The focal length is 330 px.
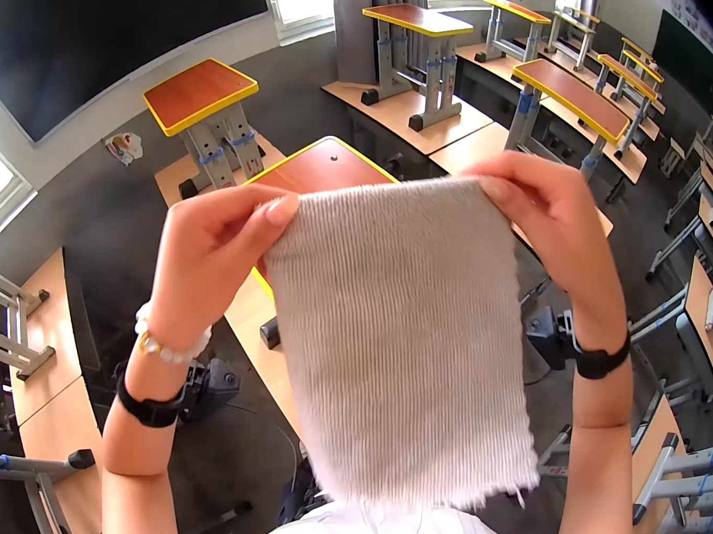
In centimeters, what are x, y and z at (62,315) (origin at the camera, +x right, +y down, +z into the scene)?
(-103.9, 15.1, 79.5)

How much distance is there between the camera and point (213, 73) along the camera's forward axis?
2.173 feet

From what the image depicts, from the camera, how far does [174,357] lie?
16.9 centimetres

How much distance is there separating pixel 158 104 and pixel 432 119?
0.94 meters

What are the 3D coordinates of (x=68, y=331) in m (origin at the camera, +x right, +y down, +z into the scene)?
(-0.952, 0.201, 0.753)

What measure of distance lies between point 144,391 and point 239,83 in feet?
2.32

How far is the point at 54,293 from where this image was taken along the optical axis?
2.714 feet

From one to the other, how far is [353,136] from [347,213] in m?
1.61

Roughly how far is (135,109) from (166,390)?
1105 mm

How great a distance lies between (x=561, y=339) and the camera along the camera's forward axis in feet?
0.81

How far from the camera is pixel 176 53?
79.1 cm

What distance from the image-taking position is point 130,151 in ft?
3.11

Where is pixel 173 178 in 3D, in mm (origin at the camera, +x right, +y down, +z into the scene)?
(-639, -335, 1004)

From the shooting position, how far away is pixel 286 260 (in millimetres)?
168

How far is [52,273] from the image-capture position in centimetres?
87.2

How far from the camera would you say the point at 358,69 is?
4.114 ft
